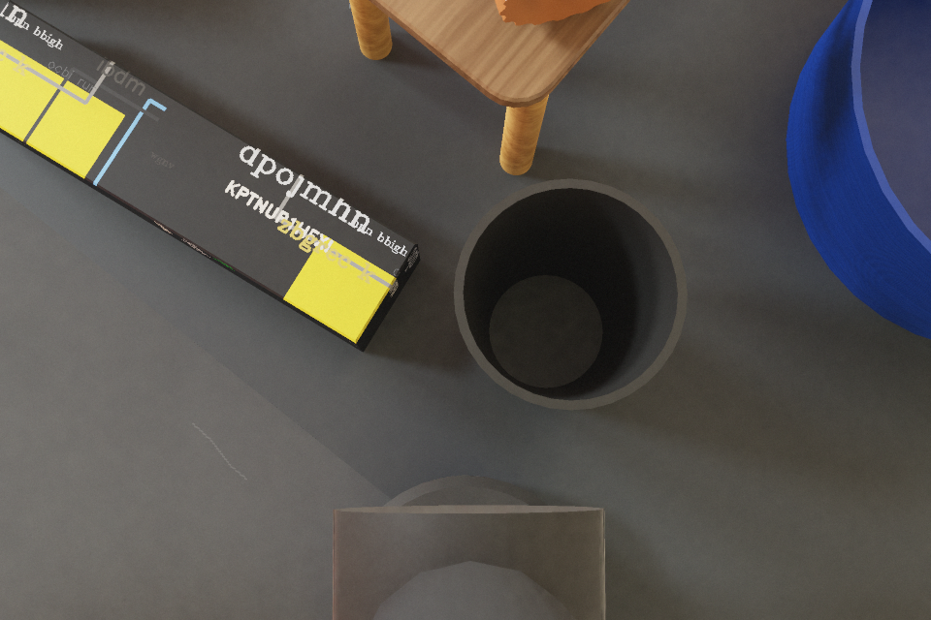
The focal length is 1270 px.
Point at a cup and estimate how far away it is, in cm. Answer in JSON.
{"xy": [570, 294], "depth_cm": 51.0}
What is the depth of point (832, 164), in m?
0.461
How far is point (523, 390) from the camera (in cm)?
39.5
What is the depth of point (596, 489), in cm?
50.4
